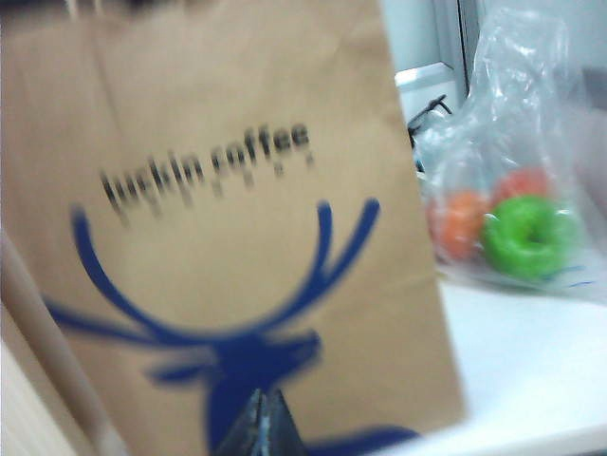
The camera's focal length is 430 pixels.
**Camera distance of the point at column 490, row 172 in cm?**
39.6

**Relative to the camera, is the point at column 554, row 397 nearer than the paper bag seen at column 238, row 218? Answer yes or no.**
no

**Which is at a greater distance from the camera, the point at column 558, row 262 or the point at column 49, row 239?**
point at column 558, row 262

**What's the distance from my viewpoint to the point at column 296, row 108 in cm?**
21.5

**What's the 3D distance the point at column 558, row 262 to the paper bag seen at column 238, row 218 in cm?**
29.5

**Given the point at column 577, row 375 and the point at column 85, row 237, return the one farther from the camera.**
point at column 577, row 375

